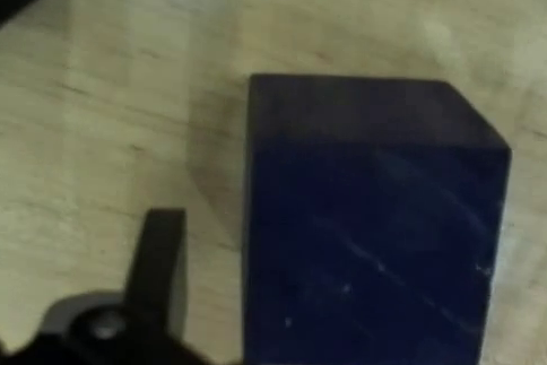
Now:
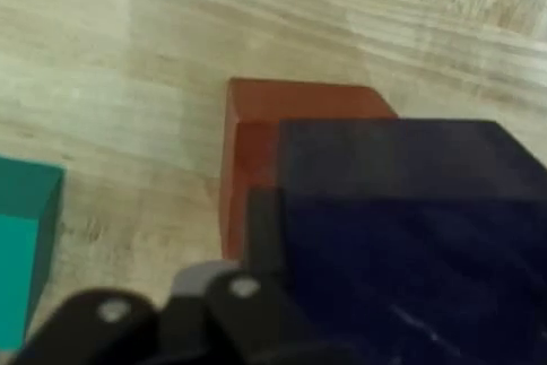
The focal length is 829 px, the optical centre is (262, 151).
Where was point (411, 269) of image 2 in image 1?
moved
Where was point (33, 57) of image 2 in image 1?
out of view
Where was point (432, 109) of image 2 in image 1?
out of view
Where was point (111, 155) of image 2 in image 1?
out of view
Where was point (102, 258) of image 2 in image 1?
out of view
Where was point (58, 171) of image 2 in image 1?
out of view
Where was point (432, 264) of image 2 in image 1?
moved
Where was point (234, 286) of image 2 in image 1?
on the gripper
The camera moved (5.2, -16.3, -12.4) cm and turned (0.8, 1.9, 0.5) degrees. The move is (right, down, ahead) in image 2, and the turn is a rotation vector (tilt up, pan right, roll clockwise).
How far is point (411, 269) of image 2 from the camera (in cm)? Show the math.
Match in image 1: it moved, so can't triangulate
Estimated depth ≈ 13.9 cm
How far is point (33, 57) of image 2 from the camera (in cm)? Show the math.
Match in image 1: out of view, so can't triangulate
Estimated depth ≈ 26.9 cm
